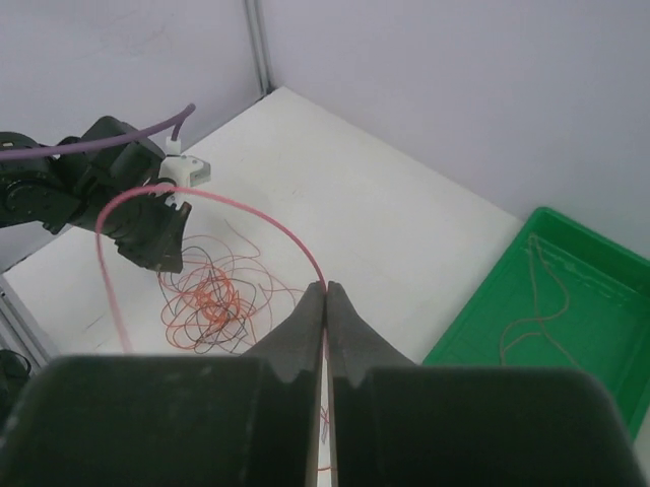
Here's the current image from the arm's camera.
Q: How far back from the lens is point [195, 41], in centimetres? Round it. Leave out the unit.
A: 83
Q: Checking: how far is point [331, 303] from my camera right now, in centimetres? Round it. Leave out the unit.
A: 12
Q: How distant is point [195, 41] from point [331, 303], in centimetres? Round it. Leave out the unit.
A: 89
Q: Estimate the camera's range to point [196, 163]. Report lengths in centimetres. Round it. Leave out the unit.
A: 50
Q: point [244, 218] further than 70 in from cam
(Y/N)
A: N.
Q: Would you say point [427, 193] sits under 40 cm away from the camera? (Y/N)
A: N.
